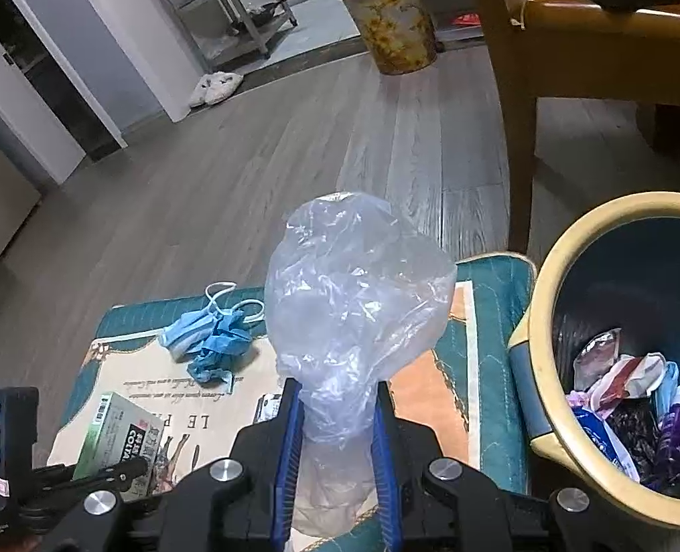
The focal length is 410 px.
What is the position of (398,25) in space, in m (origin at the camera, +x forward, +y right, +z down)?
(1.018, 0.169, -0.721)

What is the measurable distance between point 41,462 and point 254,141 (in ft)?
3.604

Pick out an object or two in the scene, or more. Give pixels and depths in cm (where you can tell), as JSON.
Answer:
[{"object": "yellow-rimmed bin", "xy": [556, 258], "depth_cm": 27.2}, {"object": "crumpled clear plastic bag", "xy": [355, 292]}, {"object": "wooden chair", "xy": [516, 158], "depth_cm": 36.6}]

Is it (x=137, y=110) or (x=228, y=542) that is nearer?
(x=228, y=542)

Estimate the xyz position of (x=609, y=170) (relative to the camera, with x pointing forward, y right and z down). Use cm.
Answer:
(63.1, 50.1, -20.1)

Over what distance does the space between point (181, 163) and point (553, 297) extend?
1.386 meters

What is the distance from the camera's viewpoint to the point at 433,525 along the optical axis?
2.52 inches

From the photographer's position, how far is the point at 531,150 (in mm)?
357

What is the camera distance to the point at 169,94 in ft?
5.503

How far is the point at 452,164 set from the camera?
0.799m

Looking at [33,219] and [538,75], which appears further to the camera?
[33,219]

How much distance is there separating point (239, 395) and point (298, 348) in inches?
10.02

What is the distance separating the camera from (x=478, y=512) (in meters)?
0.063

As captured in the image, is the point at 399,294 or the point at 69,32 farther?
the point at 69,32

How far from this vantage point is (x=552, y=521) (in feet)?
0.195

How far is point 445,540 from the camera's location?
61mm

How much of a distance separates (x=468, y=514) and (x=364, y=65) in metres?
1.471

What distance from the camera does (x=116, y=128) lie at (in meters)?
1.833
